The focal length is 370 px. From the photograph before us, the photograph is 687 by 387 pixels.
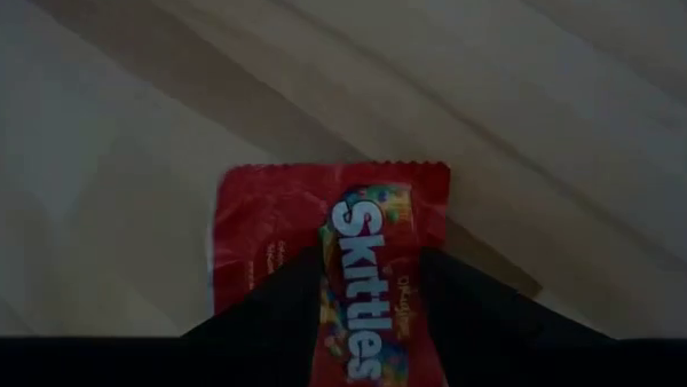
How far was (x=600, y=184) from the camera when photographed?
0.114 metres

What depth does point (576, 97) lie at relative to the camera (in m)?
0.115

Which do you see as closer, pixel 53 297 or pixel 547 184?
pixel 547 184

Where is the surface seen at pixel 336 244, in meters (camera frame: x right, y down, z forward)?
(-0.002, 0.016, 0.115)

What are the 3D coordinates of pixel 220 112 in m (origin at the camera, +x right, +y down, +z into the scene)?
(-0.045, -0.030, 0.137)

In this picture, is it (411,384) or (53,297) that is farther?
(53,297)

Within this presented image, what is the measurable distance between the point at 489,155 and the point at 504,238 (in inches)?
1.07

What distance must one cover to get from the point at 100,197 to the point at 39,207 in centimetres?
3.1

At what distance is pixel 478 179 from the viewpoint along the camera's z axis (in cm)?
12.1

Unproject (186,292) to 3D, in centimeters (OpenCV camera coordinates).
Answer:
(-6.1, 3.8, 14.2)

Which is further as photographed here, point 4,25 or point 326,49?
point 4,25

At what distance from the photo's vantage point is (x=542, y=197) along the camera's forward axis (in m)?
0.118

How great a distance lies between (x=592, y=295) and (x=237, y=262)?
11.3cm

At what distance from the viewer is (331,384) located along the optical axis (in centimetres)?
11.7

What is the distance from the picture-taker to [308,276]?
3.25 inches

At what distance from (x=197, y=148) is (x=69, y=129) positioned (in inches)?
2.31

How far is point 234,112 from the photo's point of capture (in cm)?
13.6

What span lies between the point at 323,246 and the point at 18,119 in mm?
144

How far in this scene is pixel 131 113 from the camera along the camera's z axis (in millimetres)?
144

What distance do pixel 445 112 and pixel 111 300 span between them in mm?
147

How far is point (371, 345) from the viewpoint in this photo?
0.114 meters
